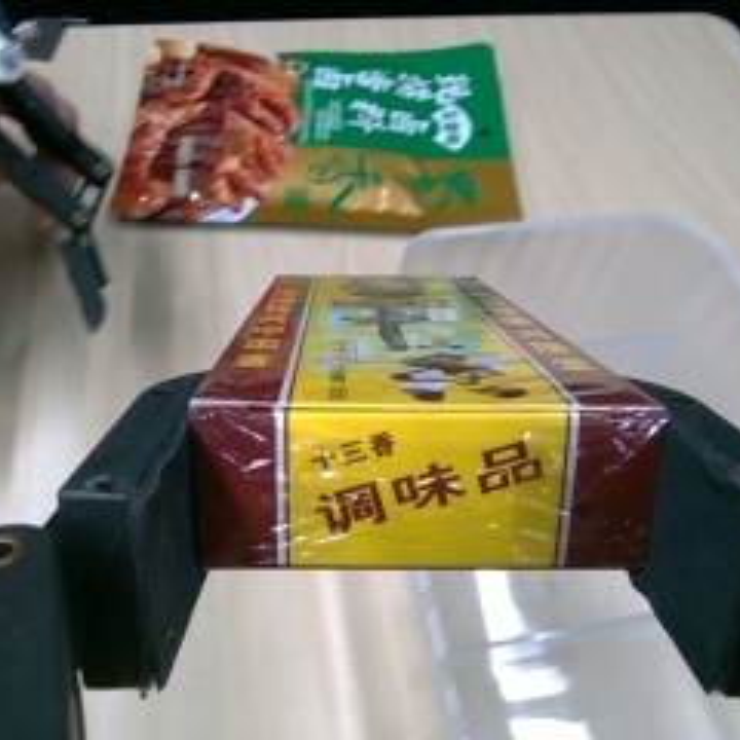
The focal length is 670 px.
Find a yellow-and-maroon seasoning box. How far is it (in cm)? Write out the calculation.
Pixel: (423, 439)
Edge pixels: (192, 420), (664, 420)
Size in pixels = 664 - 192 = 472 px
Actual size ≈ 5.8 cm
Depth = focal length · actual size / size in pixels = 670 · 5.8 / 472 = 8.2 cm
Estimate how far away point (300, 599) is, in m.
0.27
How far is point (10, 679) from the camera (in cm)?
5.0
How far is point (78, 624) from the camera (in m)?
0.07
